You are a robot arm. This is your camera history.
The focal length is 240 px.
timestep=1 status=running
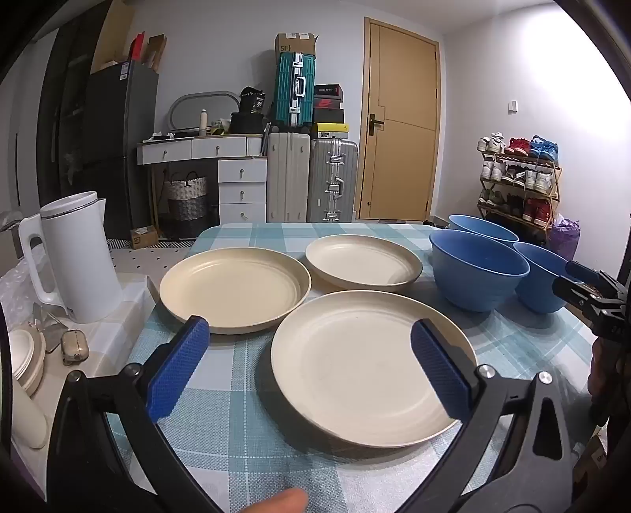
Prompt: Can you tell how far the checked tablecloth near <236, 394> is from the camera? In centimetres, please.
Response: 20.7 centimeters

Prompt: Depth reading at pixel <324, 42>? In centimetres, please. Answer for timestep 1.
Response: 205.0 centimeters

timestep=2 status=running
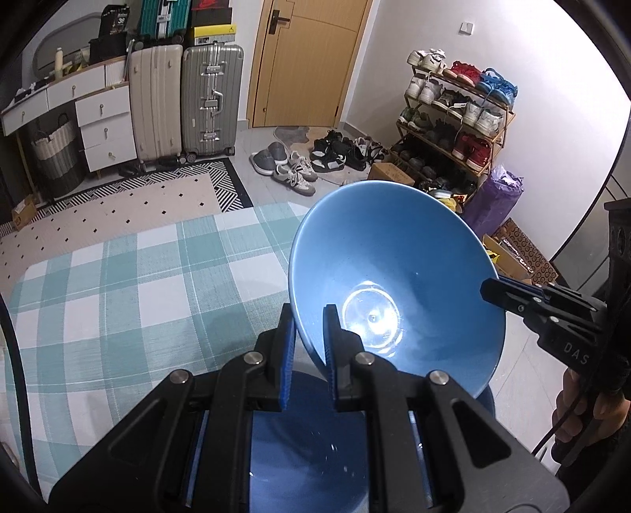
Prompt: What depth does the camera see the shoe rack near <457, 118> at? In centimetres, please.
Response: 136.6 centimeters

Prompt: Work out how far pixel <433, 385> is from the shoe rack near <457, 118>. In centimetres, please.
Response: 195.2 centimeters

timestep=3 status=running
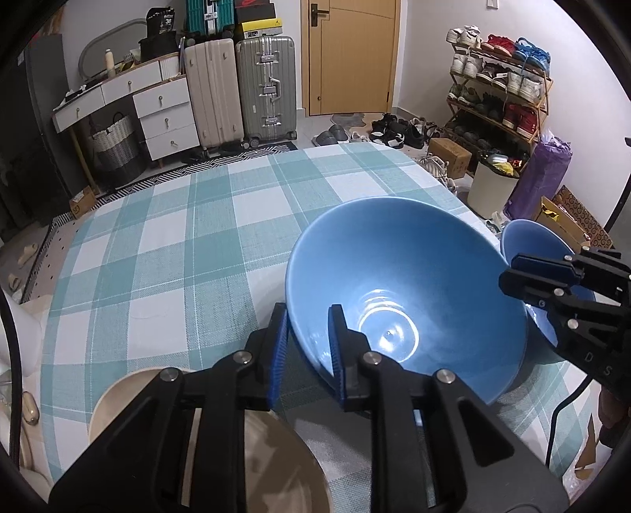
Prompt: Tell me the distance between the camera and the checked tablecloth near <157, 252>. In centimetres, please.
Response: 35.0 centimeters

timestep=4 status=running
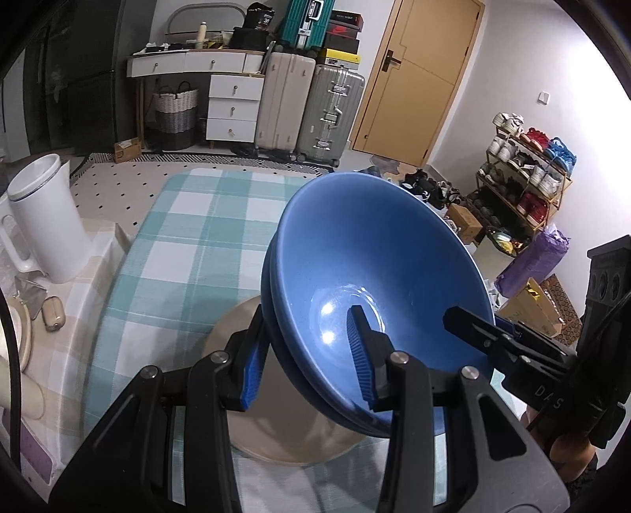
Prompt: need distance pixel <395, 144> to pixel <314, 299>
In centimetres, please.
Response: 312.1 centimeters

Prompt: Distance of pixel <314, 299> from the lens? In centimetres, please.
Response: 18.4 centimeters

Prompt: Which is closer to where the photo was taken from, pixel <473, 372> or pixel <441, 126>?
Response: Pixel <473, 372>

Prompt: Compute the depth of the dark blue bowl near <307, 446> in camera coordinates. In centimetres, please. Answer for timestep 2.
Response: 24.6 centimeters

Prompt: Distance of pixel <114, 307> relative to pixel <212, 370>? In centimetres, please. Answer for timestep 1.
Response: 39.9 centimeters

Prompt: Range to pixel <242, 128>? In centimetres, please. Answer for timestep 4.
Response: 189.8 centimeters

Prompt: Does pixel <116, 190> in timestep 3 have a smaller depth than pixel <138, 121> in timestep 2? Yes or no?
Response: No

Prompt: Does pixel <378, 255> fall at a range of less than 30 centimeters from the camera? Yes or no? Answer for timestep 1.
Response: No

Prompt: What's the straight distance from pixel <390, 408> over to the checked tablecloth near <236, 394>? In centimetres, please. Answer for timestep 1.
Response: 15.5 centimeters

